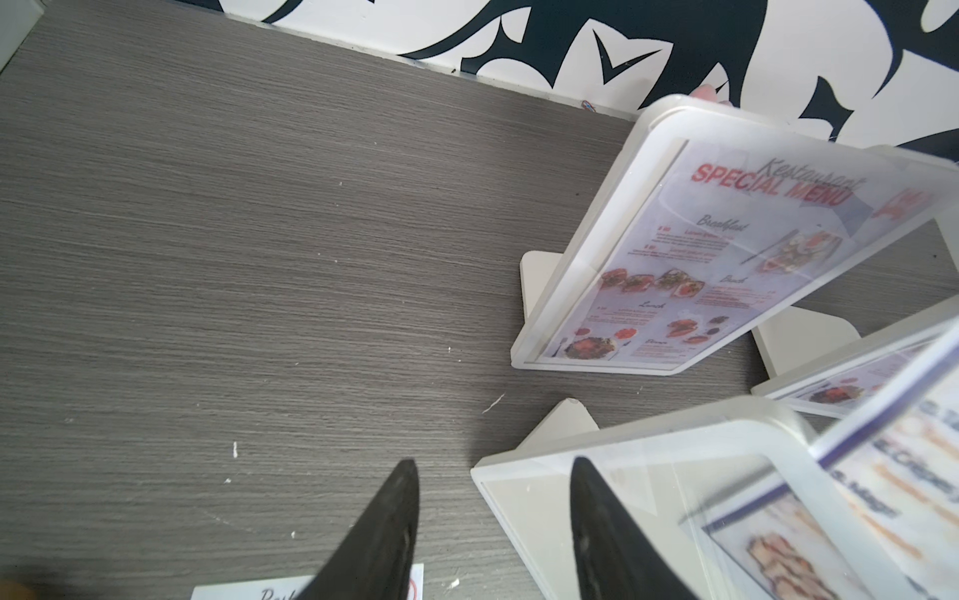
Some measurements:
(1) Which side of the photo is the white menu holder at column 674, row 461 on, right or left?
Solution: right
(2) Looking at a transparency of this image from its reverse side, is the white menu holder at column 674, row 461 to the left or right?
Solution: left
